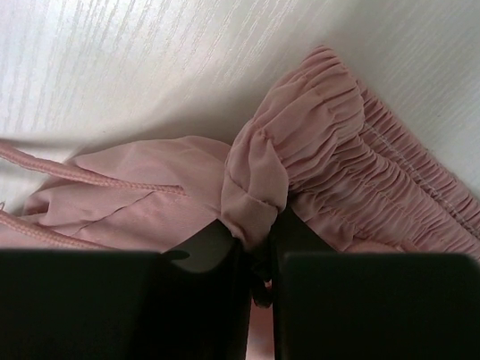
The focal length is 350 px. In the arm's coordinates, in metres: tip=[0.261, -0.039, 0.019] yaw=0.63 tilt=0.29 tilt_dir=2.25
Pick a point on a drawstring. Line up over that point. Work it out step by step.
Drawstring: pixel (4, 150)
Going straight down, the gripper lands at: (264, 189)
Gap right in the picture ≈ -0.108 m
Gap up in the picture ≈ 0.017 m
Picture right, in the arm's axes = (cos(yaw), sin(yaw)) = (cos(0.63), sin(0.63)) = (0.808, 0.589)
Picture up, in the arm's axes = (-sin(yaw), cos(yaw)) = (-0.589, 0.808)
Move = gap right · picture right + gap up · picture up = -0.108 · (0.808, 0.589) + 0.017 · (-0.589, 0.808) = (-0.097, -0.050) m
New position = tip + move = (0.261, -0.039) + (-0.097, -0.050) = (0.164, -0.089) m
Distance to move = √((-0.097)² + (-0.050)²) = 0.109 m
Lined up already (within 0.02 m)? 0.109 ≥ 0.02, so no
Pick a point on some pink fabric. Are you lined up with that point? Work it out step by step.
Pink fabric: pixel (321, 141)
Going straight down, the gripper lands at: (264, 189)
Gap right in the picture ≈ 0.020 m
Gap up in the picture ≈ 0.032 m
Picture right, in the arm's axes = (cos(yaw), sin(yaw)) = (cos(0.63), sin(0.63)) = (0.808, 0.589)
Picture up, in the arm's axes = (-sin(yaw), cos(yaw)) = (-0.589, 0.808)
Move = gap right · picture right + gap up · picture up = 0.020 · (0.808, 0.589) + 0.032 · (-0.589, 0.808) = (-0.003, 0.038) m
New position = tip + move = (0.261, -0.039) + (-0.003, 0.038) = (0.258, -0.001) m
Distance to move = √((-0.003)² + 0.038²) = 0.038 m
Lined up (within 0.02 m)? 0.038 ≥ 0.02, so no
